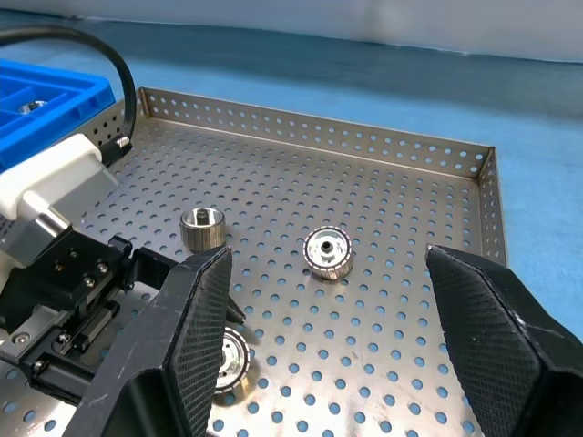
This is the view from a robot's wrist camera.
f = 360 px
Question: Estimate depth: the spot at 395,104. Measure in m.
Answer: about 0.457m

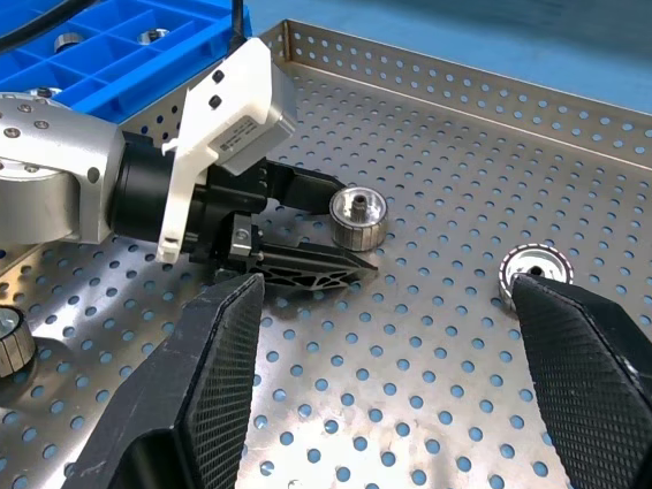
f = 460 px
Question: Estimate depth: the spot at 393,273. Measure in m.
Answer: about 0.266m

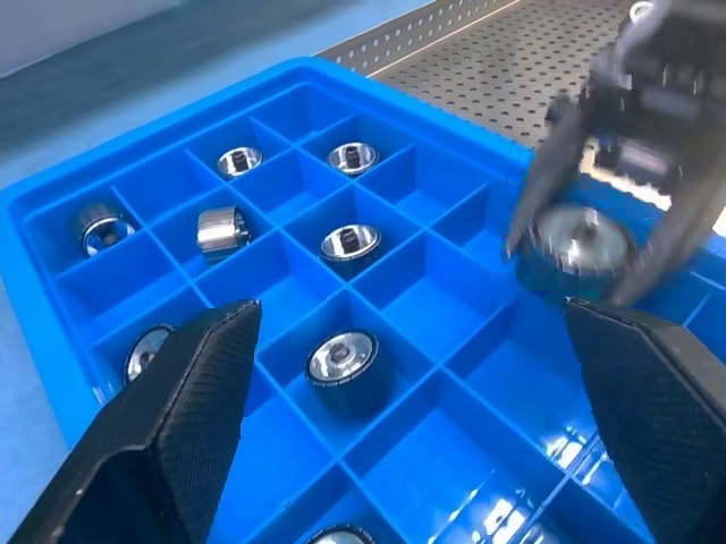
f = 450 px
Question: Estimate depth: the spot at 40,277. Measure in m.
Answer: about 0.210m

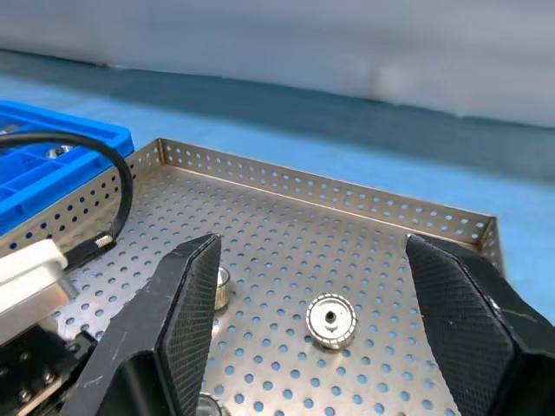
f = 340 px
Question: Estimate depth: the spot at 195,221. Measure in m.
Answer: about 0.368m

